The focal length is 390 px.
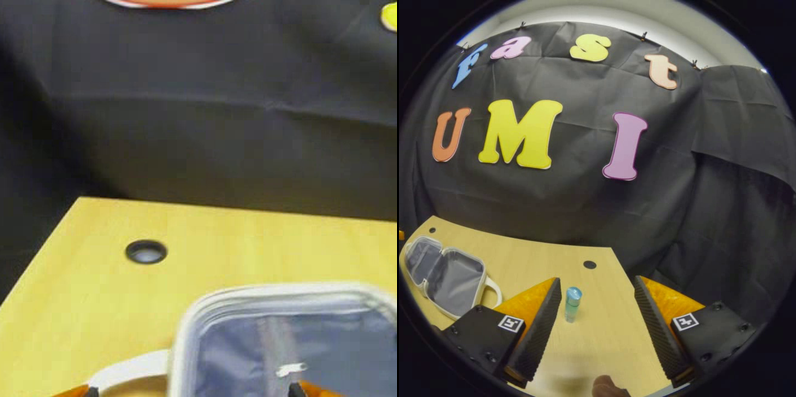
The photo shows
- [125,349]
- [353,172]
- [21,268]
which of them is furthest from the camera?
[21,268]

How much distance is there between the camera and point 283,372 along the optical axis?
0.784 feet

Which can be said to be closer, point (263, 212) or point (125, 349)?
point (125, 349)

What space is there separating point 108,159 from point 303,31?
35.9 centimetres

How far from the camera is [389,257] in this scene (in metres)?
0.49

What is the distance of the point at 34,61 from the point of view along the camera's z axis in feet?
1.65

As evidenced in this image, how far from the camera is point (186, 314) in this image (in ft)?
0.85

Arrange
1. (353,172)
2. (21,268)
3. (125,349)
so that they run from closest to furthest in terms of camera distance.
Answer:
(125,349) → (353,172) → (21,268)

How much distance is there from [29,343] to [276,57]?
49.1 centimetres

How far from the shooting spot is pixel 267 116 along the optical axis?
1.732 feet

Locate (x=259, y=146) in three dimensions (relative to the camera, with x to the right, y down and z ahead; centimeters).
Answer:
(8.8, -8.8, 54.7)

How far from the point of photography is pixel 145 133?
555 mm

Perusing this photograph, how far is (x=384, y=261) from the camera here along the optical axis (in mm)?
474

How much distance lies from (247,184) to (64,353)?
1.268 ft

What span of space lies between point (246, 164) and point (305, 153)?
90 millimetres

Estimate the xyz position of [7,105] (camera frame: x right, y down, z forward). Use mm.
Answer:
(-298, -172, 532)

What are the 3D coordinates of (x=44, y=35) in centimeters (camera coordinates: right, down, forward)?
(-22.7, -28.0, 49.0)

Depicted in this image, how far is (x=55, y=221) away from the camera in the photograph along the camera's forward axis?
0.62 meters

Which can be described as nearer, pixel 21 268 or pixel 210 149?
pixel 210 149

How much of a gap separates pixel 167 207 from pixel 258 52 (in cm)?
29.1

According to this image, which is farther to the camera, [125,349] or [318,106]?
[318,106]

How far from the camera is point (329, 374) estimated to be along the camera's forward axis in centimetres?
23.9

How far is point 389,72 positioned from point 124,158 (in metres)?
0.42
